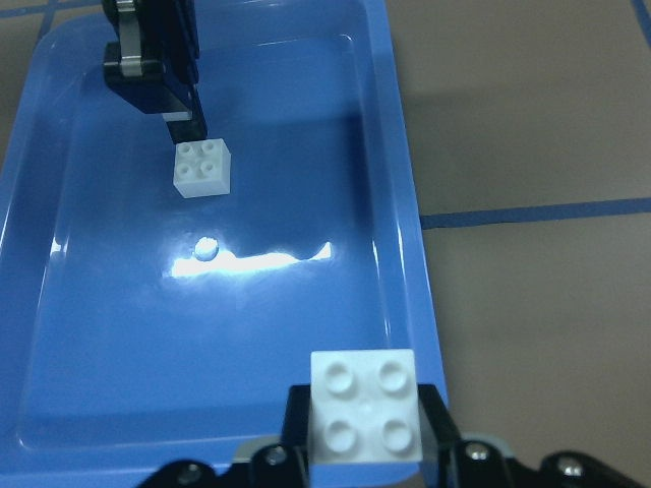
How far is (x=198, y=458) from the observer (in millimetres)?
238

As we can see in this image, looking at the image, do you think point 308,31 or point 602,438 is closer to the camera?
point 602,438

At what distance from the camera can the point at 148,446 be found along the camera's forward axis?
10.11 inches

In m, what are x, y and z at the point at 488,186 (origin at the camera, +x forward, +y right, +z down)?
(0.303, 0.103, -0.037)

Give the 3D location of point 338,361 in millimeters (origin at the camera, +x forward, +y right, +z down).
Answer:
(146, 3, 36)

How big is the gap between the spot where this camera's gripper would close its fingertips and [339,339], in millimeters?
114

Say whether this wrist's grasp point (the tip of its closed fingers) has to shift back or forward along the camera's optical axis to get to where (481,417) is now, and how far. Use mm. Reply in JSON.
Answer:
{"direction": "forward", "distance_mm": 90}

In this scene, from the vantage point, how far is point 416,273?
0.25 m

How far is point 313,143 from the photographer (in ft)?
1.08

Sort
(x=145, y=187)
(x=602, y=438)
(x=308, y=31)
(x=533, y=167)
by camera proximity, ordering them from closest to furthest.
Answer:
1. (x=602, y=438)
2. (x=533, y=167)
3. (x=145, y=187)
4. (x=308, y=31)

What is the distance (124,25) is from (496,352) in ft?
0.82

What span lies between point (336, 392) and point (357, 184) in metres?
0.19

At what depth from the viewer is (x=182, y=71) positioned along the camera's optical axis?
26.8 cm

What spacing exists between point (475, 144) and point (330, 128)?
10.0 centimetres

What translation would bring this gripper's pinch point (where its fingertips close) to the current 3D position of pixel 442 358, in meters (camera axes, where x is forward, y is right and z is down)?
(0.104, 0.053, 0.006)

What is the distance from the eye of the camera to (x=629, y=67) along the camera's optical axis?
32.9 cm

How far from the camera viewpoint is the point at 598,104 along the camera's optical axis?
1.047 feet

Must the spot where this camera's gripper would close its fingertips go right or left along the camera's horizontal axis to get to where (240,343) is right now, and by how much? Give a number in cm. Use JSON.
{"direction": "left", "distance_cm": 6.3}

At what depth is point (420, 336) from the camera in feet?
0.78

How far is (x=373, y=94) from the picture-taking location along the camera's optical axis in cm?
31.0

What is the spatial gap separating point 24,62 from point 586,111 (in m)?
0.44

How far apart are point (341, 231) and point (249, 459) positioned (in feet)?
0.65

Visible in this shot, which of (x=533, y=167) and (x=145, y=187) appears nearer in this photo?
(x=533, y=167)

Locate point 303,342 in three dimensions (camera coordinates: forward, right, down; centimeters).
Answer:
(27.5, -1.4, 5.7)

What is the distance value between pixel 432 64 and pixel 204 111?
0.17 m

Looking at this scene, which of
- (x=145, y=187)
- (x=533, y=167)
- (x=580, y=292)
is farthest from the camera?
(x=145, y=187)

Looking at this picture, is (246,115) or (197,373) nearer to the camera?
(197,373)
